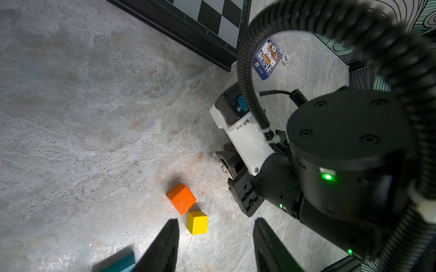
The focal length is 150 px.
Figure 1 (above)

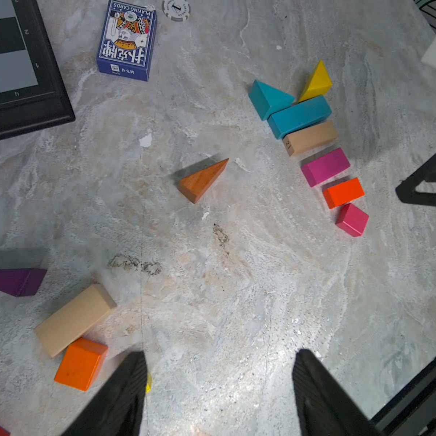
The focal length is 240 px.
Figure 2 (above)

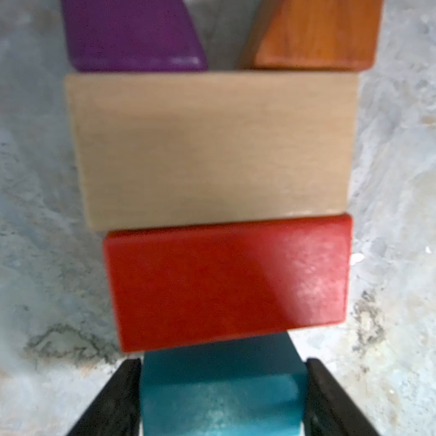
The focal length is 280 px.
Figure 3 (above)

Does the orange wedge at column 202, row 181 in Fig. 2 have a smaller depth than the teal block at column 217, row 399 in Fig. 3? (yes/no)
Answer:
no
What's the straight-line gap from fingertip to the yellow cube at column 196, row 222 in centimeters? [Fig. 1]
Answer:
approx. 16.0cm
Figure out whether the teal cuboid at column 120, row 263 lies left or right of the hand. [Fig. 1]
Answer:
left
